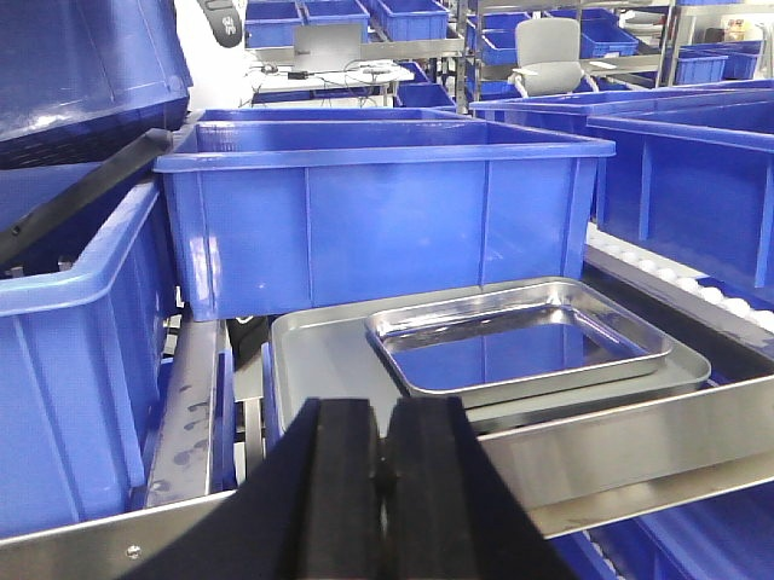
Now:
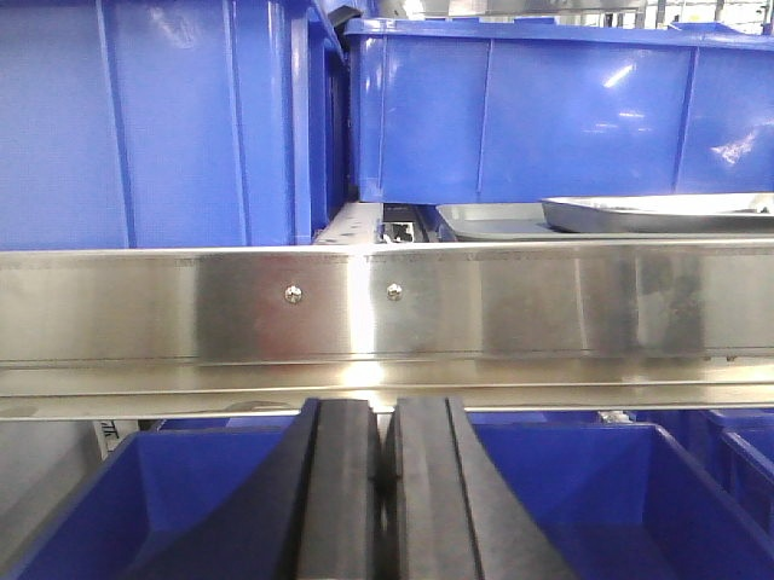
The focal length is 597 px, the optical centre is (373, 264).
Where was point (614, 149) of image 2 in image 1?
[427, 247]
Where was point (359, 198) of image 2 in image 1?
[193, 318]
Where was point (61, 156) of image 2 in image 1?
out of view
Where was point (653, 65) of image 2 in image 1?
[455, 176]
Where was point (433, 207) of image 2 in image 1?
[271, 318]
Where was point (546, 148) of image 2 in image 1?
[367, 254]
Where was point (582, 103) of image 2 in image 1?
[396, 213]
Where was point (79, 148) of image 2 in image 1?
out of view
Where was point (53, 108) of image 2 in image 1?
out of view
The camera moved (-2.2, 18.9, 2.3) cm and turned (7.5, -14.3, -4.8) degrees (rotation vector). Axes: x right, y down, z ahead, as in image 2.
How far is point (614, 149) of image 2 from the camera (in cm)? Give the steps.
In image 1: (427, 247)
Lens distortion: small
With the camera's turn undone = (427, 247) rotated by (-7.5, 14.3, 4.8) degrees = (583, 338)
Disparity in y = 338 - 149 = 189 px
Pixels from centre = 338 - 264 = 74 px
Depth = (focal length · move down - pixels from centre · move ahead) / disparity = (597 · 18.9 - 74 · 2.3) / 189 = (11283.3 - 170.2) / 189 = 11113.1 / 189 = 58.8 cm
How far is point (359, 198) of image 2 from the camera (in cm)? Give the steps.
In image 1: (193, 318)
Lens distortion: small
With the camera's turn undone = (193, 318) rotated by (-7.5, 14.3, 4.8) degrees = (338, 386)
Disparity in y = 386 - 198 = 188 px
Pixels from centre = 386 - 264 = 122 px
Depth = (focal length · move down - pixels from centre · move ahead) / disparity = (597 · 18.9 - 122 · 2.3) / 188 = (11283.3 - 280.6) / 188 = 11002.7 / 188 = 58.5 cm
